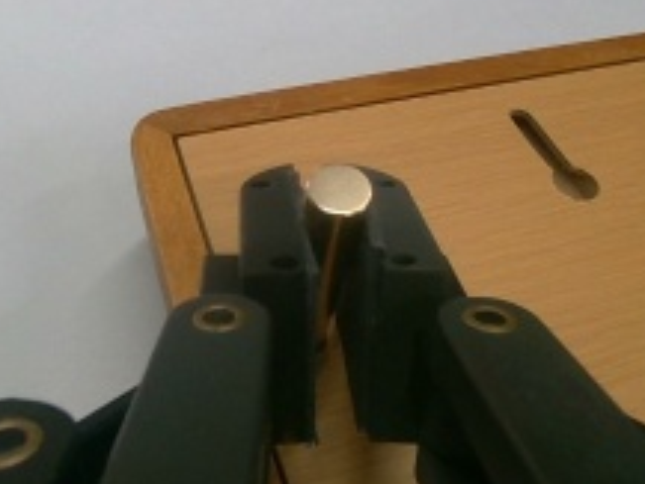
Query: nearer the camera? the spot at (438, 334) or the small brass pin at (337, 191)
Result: The spot at (438, 334)
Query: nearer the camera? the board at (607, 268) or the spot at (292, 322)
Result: The spot at (292, 322)
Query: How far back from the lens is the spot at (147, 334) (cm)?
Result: Roughly 14.7 cm
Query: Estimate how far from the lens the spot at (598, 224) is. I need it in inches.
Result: Roughly 6.0 in
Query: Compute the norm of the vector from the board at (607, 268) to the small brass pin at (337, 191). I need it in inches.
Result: Roughly 2.9 in
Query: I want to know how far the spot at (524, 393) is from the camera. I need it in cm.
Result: Roughly 6.5 cm
